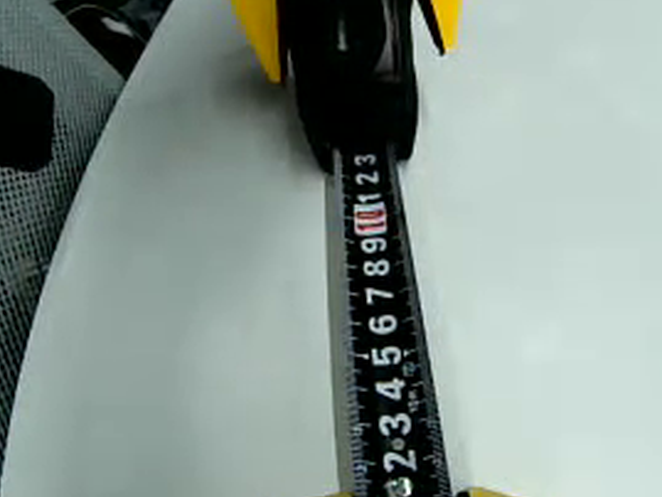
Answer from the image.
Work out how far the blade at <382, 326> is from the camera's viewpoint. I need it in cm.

Close to 14.9 centimeters.

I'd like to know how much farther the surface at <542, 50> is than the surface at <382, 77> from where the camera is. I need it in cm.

It's 5.4 centimeters farther away.

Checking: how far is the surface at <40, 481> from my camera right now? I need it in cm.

Somewhere near 14.6 centimeters.

